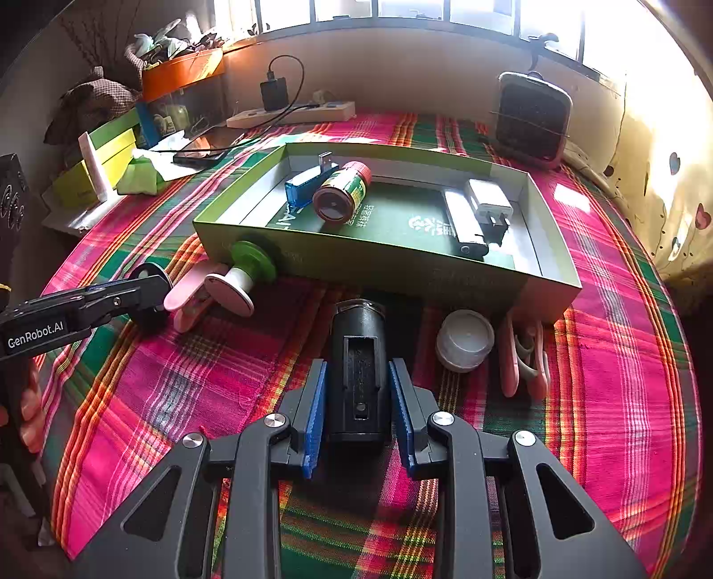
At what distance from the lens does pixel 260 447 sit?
65 millimetres

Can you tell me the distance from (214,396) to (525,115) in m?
0.44

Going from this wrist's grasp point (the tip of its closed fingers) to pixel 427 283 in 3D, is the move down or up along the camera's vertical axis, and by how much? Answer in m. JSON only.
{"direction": "up", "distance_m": 0.045}

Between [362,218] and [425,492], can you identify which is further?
[362,218]

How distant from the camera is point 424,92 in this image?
0.42 m

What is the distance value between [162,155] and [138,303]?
28.8 centimetres

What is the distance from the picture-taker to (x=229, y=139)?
1.167 feet

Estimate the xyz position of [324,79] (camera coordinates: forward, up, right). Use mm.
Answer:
(447, 472, -64)

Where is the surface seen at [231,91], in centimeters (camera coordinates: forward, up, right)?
(50.4, 53.7, -31.8)

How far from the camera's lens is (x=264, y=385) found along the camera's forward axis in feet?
0.41

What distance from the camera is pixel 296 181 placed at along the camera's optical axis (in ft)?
0.67

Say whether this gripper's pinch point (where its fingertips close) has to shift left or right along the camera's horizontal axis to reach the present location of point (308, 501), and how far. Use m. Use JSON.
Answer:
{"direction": "left", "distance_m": 0.021}

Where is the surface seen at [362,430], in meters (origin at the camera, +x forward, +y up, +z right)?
(0.096, -0.050, 0.003)

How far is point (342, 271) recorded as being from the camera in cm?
15.3

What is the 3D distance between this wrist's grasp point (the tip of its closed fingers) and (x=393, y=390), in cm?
3.2

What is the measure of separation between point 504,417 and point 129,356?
224 millimetres

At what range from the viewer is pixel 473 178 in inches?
8.64

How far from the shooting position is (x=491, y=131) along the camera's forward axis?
0.30 metres

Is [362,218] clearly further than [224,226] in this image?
Yes

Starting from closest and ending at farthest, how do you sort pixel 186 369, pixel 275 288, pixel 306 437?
pixel 306 437, pixel 186 369, pixel 275 288

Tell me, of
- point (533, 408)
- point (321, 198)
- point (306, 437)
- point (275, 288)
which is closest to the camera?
point (306, 437)

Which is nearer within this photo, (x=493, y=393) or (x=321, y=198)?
(x=493, y=393)

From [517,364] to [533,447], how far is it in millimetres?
57

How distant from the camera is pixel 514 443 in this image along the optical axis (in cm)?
6.2

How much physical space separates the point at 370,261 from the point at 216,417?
113 millimetres

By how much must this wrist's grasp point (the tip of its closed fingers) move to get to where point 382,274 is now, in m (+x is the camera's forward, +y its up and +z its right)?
(0.017, 0.050, 0.014)

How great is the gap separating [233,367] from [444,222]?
179 mm
